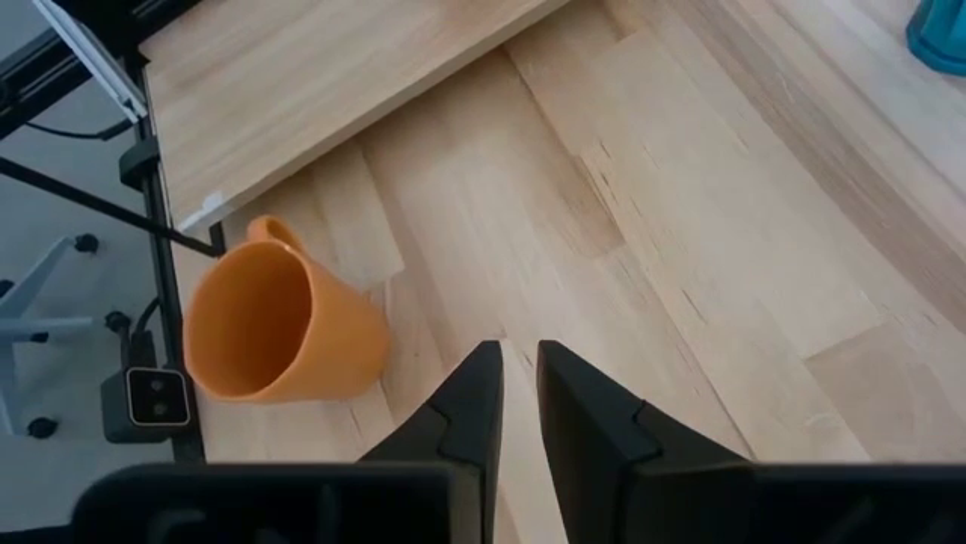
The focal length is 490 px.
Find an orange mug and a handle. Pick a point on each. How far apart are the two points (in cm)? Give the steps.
Orange mug: pixel (287, 333), depth ~ 32.1 cm
Handle: pixel (266, 228), depth ~ 29.2 cm
Difference across the image ~ 6.6 cm
Depth difference = 32.1 - 29.2 = 2.9 cm
Distance = sqrt(difference across the image**2 + depth difference**2) = sqrt(6.6**2 + 2.9**2) = 7.2 cm
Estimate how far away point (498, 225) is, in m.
0.34
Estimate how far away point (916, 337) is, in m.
0.25
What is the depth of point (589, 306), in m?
0.30
